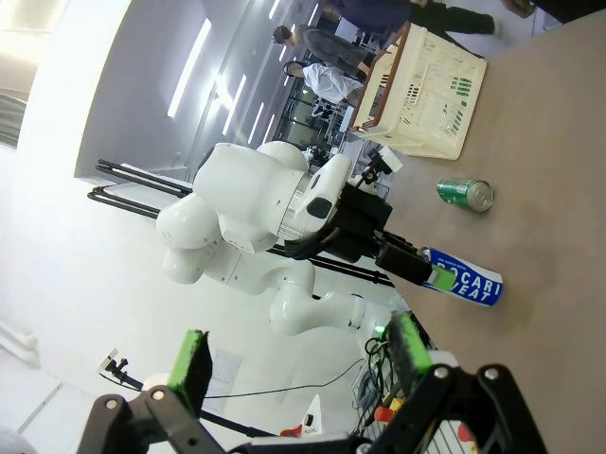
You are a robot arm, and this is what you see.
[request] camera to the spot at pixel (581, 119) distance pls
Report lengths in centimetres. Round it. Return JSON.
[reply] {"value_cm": 32}
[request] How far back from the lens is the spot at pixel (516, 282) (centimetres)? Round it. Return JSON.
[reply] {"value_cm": 40}
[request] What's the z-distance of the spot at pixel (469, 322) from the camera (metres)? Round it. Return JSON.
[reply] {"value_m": 0.47}
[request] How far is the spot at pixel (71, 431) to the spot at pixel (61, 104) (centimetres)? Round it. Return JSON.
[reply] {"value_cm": 220}
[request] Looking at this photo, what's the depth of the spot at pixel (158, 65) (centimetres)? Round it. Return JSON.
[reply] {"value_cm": 227}
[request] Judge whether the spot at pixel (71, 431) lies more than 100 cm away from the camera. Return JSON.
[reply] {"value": true}
